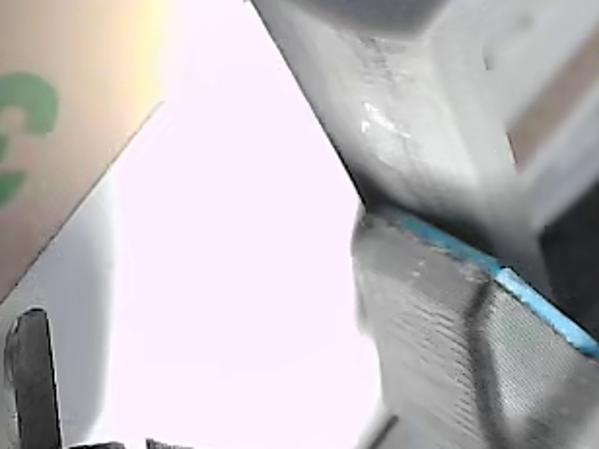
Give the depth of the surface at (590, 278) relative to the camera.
Roughly 207.7 centimetres.

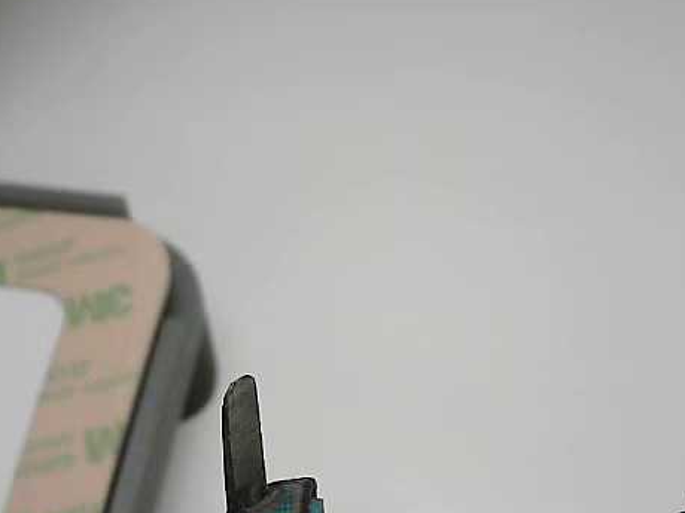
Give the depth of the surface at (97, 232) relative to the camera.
Roughly 33.4 centimetres.

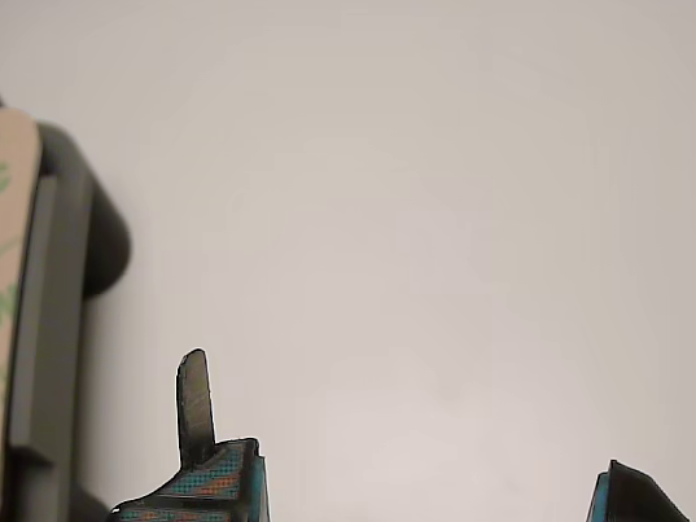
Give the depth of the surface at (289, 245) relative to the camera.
Roughly 32.1 centimetres.

